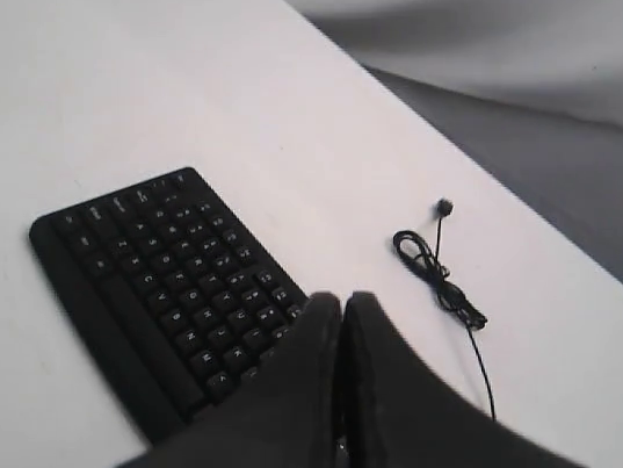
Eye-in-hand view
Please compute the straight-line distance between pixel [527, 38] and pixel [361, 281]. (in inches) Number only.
21.1
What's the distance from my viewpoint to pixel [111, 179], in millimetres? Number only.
511
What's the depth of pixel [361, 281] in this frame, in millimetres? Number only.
504
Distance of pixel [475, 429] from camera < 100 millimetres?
Yes.
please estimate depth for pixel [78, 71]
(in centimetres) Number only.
59.8
